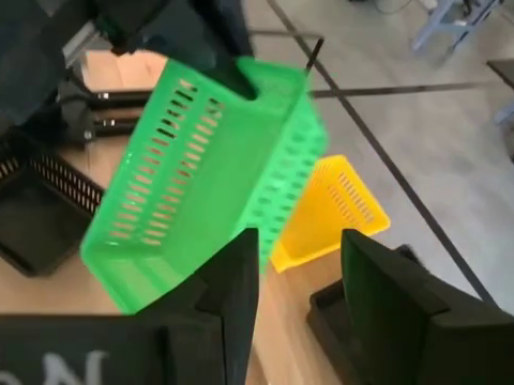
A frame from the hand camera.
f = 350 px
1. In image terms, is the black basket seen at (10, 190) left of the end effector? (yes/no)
Yes
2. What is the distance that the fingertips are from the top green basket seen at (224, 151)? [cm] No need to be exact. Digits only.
14
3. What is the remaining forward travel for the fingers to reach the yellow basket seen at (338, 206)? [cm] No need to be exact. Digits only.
31
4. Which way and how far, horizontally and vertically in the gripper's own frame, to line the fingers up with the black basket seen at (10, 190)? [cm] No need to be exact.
left by 31, down by 9
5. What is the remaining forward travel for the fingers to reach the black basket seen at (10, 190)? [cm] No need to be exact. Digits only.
28
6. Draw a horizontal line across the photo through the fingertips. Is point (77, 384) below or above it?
Below
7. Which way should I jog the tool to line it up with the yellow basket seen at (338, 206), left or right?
right
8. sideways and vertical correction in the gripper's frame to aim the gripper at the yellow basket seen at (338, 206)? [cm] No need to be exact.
right by 9, down by 12
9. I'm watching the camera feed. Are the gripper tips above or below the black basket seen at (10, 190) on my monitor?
Below
